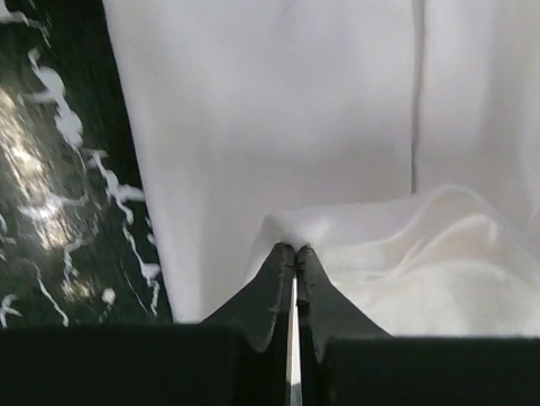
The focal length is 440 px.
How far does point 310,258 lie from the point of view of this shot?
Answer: 5.1 inches
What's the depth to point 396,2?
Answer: 7.2 inches
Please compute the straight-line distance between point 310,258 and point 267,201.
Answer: 2.9 inches
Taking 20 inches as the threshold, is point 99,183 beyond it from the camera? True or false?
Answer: False
